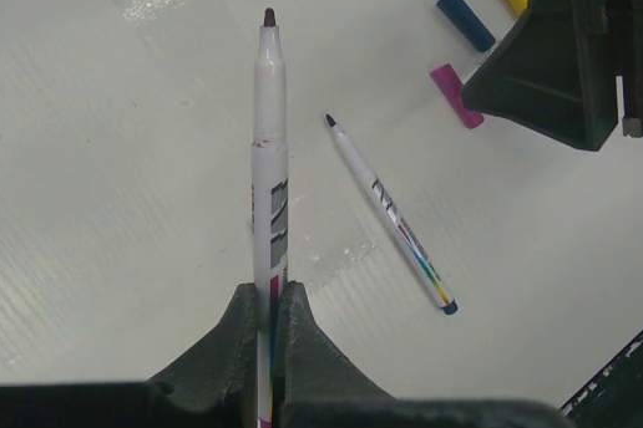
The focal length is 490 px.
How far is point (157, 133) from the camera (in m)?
0.24
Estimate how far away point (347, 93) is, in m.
0.27
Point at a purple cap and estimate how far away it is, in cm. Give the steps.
Position in the image: (445, 76)
Opposite edges: (438, 68), (477, 126)
Size in the image = sqrt((477 - 438)^2 + (126 - 68)^2) = 70 px
Real size ≈ 4.1 cm
Distance = focal length * real size / size in the image = 490 * 4.1 / 70 = 28.7 cm
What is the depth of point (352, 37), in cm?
26.6
